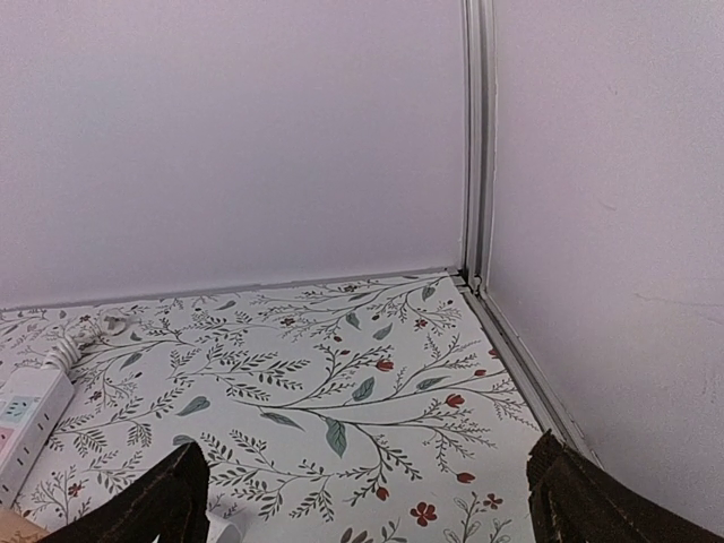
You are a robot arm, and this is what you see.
From the camera's viewpoint, the farther of the surface at (662, 152) and the surface at (125, 45) is the surface at (125, 45).
Measured from the camera, the surface at (256, 442) is 266 mm away.
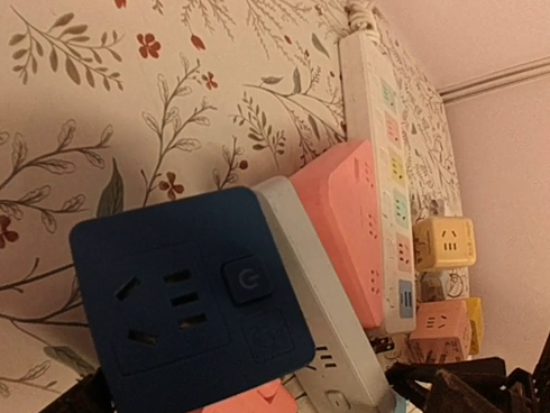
From the camera's viewpoint, the farther of the surface at (436, 202) and the surface at (455, 63) is the surface at (455, 63).
Measured from the camera, the surface at (473, 172) is 787 mm away.
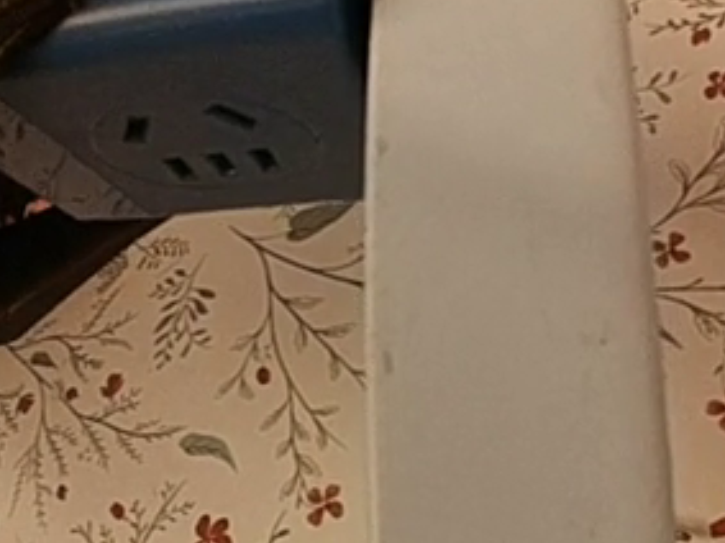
From the camera's viewpoint, the farther of the surface at (700, 472) and the surface at (280, 90) is the surface at (700, 472).
Measured from the camera, the surface at (359, 11) is 89 mm away.
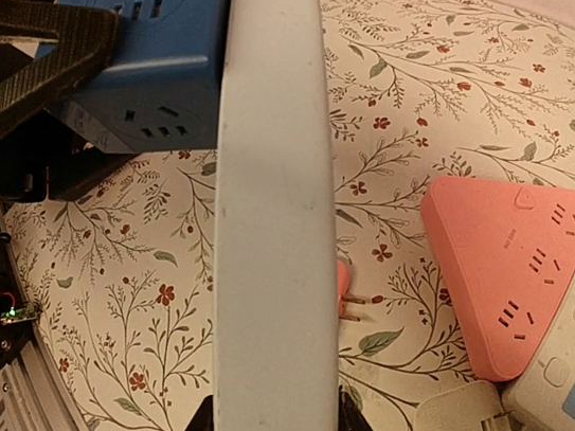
From the camera's viewpoint, the farther of the surface at (160, 257) and the surface at (227, 252) is the surface at (160, 257).
Measured from the camera, the surface at (39, 358) is 281 mm away.
